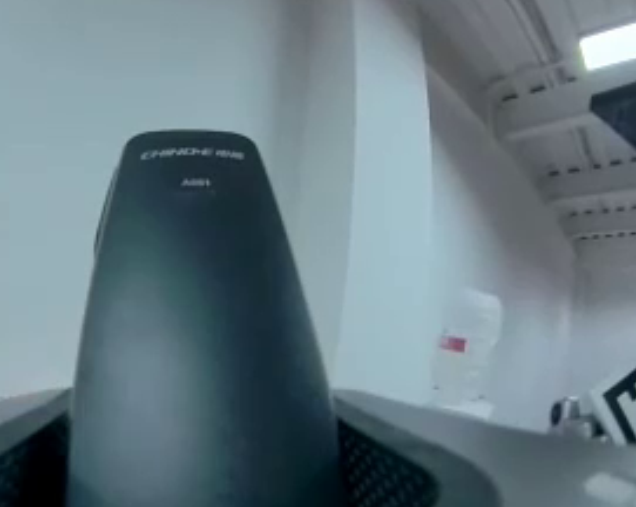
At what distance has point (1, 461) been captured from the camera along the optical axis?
0.049m

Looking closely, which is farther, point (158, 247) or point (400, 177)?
point (400, 177)

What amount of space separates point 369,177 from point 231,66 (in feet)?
1.964

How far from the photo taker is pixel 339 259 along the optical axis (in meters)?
1.129

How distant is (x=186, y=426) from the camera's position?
0.248 ft

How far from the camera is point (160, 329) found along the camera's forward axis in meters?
0.087

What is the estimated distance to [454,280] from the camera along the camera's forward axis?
2.208 meters

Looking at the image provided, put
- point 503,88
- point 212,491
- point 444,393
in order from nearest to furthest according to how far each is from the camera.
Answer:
1. point 212,491
2. point 444,393
3. point 503,88

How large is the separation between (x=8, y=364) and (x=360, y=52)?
59.43 inches

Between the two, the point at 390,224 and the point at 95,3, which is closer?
the point at 95,3

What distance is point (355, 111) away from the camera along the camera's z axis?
1215mm

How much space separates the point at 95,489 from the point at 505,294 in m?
3.279

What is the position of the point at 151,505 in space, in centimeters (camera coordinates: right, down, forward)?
(-3.2, 5.7, 6.3)

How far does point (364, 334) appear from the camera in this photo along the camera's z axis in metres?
1.134

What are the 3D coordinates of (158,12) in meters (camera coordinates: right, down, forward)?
(-0.447, -0.754, 0.873)

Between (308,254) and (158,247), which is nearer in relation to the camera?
(158,247)

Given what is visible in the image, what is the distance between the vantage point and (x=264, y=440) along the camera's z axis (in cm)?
8.0

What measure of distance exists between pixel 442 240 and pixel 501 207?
1.164 meters

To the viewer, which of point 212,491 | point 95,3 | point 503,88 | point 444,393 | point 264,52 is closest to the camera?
point 212,491

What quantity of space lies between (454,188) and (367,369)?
1.528 meters

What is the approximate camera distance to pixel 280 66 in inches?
49.30

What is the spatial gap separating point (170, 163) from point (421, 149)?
150.6 centimetres

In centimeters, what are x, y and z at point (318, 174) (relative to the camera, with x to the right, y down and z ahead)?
(0.6, -27.6, 125.8)
